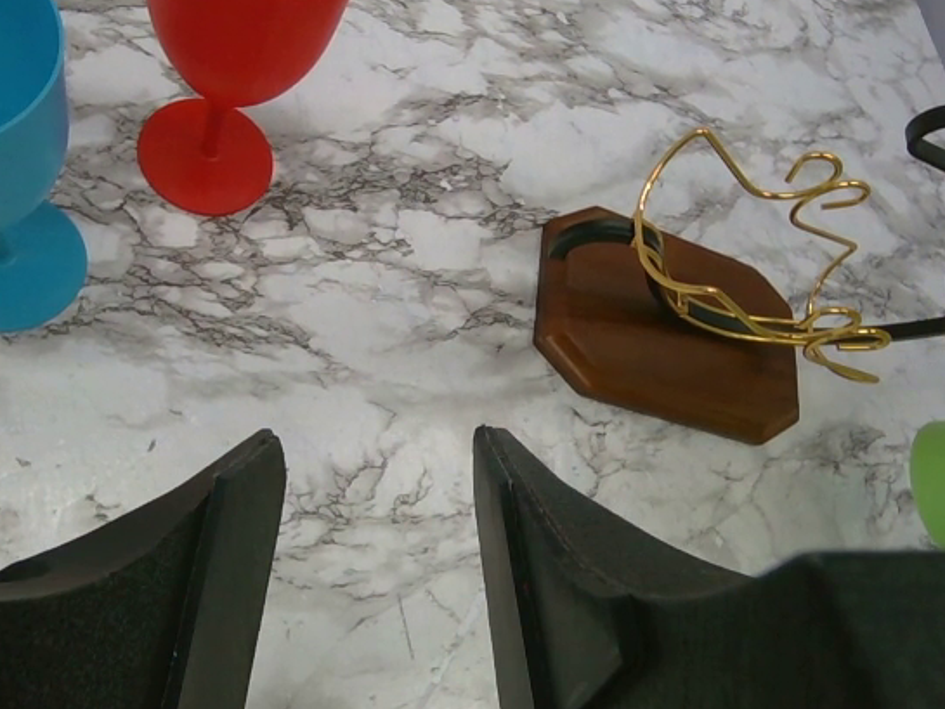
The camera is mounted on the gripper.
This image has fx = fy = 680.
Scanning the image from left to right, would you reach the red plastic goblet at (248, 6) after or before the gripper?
before

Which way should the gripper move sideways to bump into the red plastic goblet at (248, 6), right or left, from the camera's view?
left

